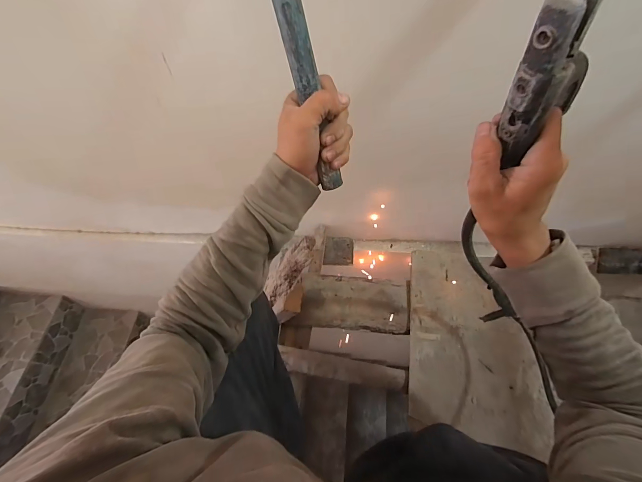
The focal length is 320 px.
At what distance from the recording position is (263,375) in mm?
442

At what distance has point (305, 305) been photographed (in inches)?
31.18

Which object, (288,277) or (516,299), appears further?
(288,277)

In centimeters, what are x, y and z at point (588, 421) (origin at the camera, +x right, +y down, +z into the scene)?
(25.3, 17.2, 30.0)

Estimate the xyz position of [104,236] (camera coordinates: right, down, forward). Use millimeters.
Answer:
(-757, -13, 1096)

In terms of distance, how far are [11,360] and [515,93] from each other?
2.368m

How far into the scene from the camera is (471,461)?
30.9cm

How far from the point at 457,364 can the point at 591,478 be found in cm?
47.2

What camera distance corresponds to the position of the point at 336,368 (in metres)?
0.712

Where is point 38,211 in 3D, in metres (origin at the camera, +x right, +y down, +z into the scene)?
(-0.934, -0.097, 1.034)

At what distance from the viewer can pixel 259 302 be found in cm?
45.3

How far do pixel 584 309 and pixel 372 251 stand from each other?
683 millimetres

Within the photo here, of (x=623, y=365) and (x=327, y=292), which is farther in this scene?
(x=327, y=292)

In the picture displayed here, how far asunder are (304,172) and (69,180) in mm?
971

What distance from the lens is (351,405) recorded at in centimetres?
251.7

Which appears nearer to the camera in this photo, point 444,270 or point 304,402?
point 444,270

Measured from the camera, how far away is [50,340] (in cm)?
167.9

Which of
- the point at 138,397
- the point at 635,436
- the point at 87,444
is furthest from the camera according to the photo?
the point at 635,436

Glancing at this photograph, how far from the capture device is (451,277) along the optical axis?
0.779 m

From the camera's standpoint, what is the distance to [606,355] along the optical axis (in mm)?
313

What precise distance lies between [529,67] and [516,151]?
7.5 cm

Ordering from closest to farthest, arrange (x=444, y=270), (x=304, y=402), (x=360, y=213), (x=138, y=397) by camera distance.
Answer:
(x=138, y=397)
(x=444, y=270)
(x=360, y=213)
(x=304, y=402)

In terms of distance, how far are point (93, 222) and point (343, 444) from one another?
2.145m
